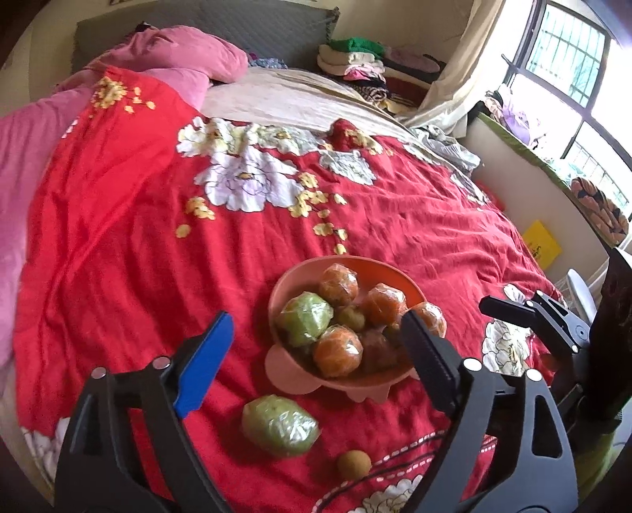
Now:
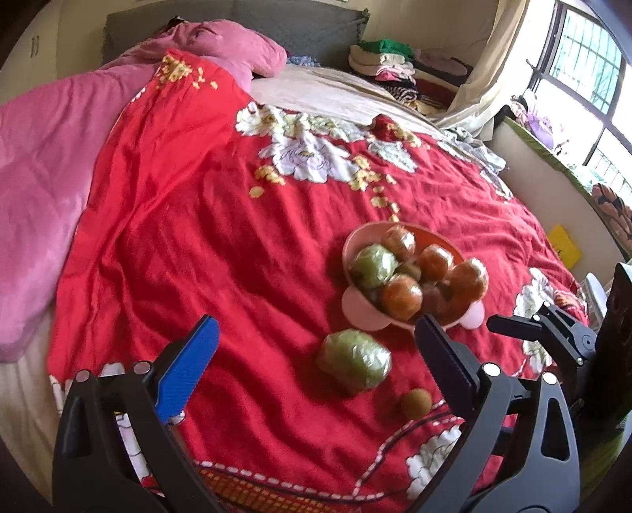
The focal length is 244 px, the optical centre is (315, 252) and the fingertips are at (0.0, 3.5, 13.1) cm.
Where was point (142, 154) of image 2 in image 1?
[70, 198]
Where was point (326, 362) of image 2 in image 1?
[245, 432]
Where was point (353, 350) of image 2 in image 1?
[269, 425]
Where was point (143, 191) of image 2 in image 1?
[75, 238]
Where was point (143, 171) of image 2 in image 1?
[73, 217]
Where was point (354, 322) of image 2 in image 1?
[279, 386]
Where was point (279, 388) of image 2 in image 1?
[202, 451]
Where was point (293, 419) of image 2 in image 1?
[217, 480]
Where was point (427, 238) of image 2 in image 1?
[377, 272]
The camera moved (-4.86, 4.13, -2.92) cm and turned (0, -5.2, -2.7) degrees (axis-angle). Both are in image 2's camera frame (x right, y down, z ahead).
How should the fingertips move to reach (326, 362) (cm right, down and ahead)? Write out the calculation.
In image 1: (245, 432)
Lens distortion: too large to triangulate
Estimated depth ≈ 16.0 cm
Right of the camera ≈ 0.7 cm
Down from the camera ≈ 7.8 cm
From the fingertips = (right, down, depth) − fingertips = (0.7, 7.8, 16.0) − (0.0, 3.5, 13.1) = (0.7, 4.3, 2.9) cm
Would closing now pinch that exact spot? no
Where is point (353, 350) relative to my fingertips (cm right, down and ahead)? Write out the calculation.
In image 1: (269, 425)
Lens distortion: too large to triangulate
Estimated depth ≈ 15.7 cm
Right of the camera ≈ 2.6 cm
Down from the camera ≈ 6.8 cm
From the fingertips = (right, down, depth) − fingertips = (2.6, 6.8, 15.7) − (0.0, 3.5, 13.1) = (2.6, 3.3, 2.6) cm
Would closing now pinch that exact spot? no
